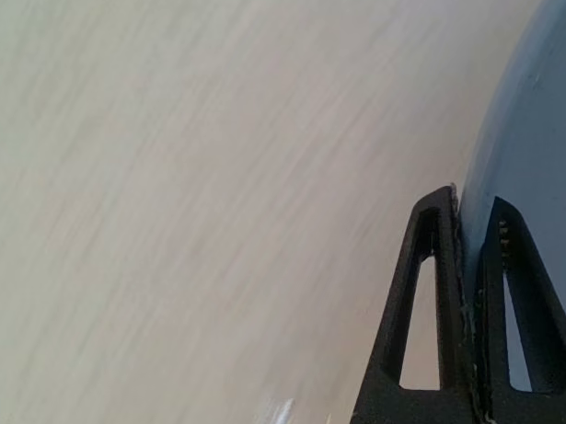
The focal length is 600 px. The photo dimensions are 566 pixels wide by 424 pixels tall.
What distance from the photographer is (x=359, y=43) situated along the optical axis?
235mm

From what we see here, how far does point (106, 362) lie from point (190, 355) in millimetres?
31

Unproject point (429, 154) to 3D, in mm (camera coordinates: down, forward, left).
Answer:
(-23, 232, -58)

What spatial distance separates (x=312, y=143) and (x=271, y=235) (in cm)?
3.9

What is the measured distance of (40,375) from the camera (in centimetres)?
24.9

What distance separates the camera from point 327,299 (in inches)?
9.47

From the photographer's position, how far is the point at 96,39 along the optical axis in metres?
0.236

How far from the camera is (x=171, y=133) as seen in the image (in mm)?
237

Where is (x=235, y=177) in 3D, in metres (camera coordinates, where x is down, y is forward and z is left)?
(-0.013, 0.238, 0.017)

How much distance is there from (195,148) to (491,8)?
13.0 cm

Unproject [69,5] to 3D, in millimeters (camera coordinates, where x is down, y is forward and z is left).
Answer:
(-74, 238, 75)

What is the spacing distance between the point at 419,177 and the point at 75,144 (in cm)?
12.8

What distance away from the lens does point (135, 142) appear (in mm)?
237

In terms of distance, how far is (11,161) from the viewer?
240 millimetres

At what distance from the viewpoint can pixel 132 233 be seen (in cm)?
24.0

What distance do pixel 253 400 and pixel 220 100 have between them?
0.389 ft

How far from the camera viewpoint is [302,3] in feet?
0.771

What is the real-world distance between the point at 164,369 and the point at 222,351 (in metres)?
0.023
